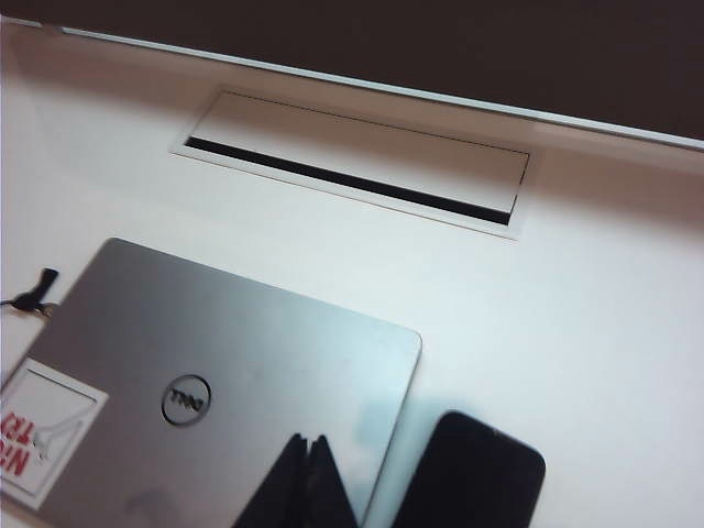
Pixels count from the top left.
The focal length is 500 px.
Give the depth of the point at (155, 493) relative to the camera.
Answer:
approx. 36.6 cm
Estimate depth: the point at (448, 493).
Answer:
approx. 35.2 cm
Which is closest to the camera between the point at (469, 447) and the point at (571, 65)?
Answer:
the point at (469, 447)
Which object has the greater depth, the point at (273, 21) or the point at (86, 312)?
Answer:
the point at (273, 21)
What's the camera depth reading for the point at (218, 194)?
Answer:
approx. 53.6 cm
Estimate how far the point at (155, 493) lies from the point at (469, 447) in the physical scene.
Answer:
approx. 23.1 cm
